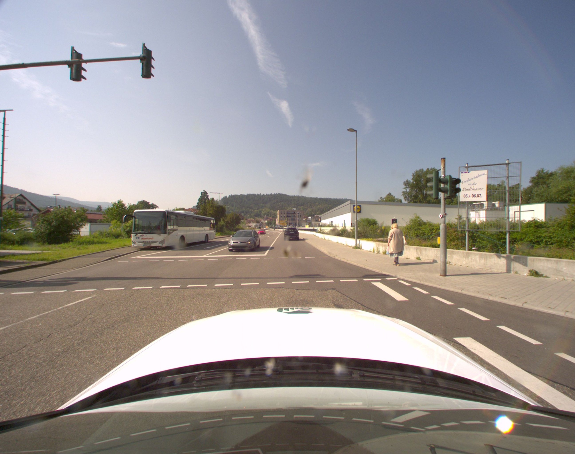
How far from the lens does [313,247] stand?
53.2 feet

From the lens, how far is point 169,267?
28.7ft

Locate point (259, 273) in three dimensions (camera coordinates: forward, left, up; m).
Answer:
(7.15, 1.05, -1.57)

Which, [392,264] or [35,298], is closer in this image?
[35,298]

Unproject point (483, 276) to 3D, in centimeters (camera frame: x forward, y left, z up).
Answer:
(608, -542, -141)

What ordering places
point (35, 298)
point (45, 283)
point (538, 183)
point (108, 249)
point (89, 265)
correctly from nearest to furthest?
point (35, 298)
point (45, 283)
point (89, 265)
point (108, 249)
point (538, 183)

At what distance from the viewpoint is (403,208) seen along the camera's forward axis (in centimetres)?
5514

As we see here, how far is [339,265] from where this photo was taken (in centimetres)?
847

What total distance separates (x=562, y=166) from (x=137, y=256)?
70102 millimetres

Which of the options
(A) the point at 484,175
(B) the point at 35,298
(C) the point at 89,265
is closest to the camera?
(B) the point at 35,298

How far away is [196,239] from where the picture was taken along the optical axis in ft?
69.4

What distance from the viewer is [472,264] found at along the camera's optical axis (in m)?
7.42

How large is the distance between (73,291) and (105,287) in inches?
25.5

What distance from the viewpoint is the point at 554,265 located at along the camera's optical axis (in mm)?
5718

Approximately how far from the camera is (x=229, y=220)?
5888cm

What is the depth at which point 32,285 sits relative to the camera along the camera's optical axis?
245 inches

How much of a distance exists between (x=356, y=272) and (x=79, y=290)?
787 centimetres

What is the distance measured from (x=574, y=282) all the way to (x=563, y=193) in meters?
59.3

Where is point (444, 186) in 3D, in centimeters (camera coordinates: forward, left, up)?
(642, -455, 116)

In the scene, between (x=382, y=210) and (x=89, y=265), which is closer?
(x=89, y=265)

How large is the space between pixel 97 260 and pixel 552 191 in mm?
69840

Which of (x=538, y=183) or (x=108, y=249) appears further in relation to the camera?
(x=538, y=183)

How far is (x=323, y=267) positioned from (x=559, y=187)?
2427 inches
